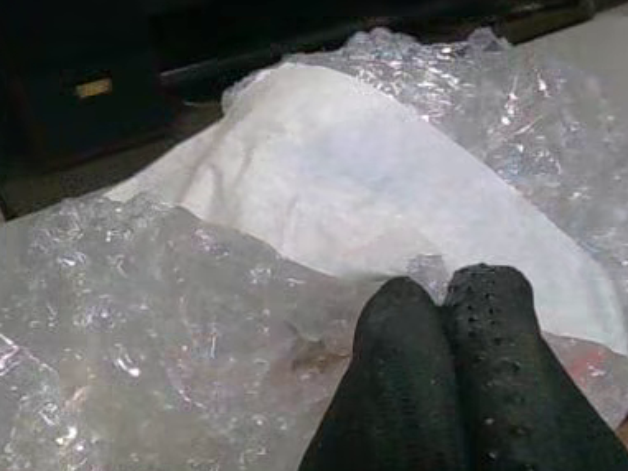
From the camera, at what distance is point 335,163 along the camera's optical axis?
11.8cm

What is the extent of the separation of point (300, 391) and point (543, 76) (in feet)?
0.274

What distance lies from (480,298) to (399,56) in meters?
0.074

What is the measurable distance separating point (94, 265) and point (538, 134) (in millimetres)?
87

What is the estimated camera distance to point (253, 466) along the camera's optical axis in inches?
4.13

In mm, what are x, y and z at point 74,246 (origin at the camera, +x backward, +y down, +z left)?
(-115, 2, 39)

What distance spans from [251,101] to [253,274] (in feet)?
0.123

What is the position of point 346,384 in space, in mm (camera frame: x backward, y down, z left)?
(-72, 16, -4)

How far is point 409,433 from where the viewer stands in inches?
2.41

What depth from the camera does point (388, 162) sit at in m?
0.120

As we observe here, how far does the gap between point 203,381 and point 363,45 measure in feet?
0.263

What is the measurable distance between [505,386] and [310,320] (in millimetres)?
46

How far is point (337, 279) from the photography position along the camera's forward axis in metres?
0.105

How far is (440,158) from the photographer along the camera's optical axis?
0.122 m

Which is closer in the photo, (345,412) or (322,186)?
(345,412)

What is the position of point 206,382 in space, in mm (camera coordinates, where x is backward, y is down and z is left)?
(-108, 24, 17)

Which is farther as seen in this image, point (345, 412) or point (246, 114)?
point (246, 114)

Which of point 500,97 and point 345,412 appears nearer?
point 345,412

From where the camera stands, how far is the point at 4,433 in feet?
0.353

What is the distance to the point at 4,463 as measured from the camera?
10.7cm

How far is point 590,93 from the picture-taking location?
0.450 ft
